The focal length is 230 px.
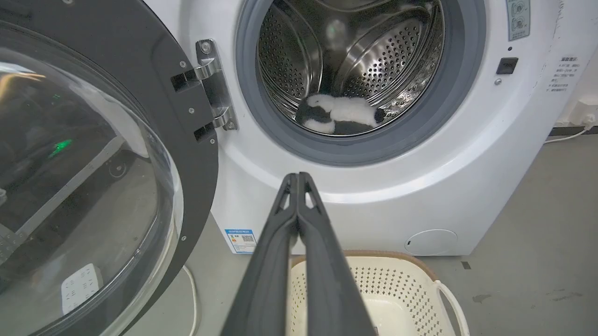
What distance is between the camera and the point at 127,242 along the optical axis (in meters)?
0.299

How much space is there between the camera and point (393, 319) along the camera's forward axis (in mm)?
483

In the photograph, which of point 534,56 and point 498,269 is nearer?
point 534,56

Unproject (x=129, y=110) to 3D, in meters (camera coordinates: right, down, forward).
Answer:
(-0.172, -0.053, 0.232)

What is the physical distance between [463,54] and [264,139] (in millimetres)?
318

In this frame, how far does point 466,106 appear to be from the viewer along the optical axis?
0.338 metres

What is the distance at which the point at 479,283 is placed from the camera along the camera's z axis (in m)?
0.524

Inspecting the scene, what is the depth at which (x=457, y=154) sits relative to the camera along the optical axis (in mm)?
385

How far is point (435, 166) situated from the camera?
0.406 metres

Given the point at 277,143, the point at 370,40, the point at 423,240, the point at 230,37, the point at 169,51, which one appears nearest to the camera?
the point at 169,51

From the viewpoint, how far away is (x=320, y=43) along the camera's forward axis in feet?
2.117

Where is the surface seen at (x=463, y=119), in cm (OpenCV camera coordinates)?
(26.2, -6.7, 35.1)

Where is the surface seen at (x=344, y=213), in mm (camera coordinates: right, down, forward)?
(100, 106, 479)

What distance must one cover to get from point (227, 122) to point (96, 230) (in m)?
0.229

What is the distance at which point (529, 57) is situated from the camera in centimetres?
28.4

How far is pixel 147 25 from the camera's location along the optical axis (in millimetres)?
233

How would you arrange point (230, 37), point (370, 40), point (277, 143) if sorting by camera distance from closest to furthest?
point (230, 37) → point (277, 143) → point (370, 40)

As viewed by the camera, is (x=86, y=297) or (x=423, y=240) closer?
(x=86, y=297)

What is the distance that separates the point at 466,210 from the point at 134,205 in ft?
1.866

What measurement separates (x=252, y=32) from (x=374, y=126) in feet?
1.083

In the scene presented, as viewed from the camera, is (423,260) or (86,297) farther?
(423,260)

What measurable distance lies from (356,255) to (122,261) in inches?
15.49

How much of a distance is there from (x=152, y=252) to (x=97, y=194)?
9.3 centimetres
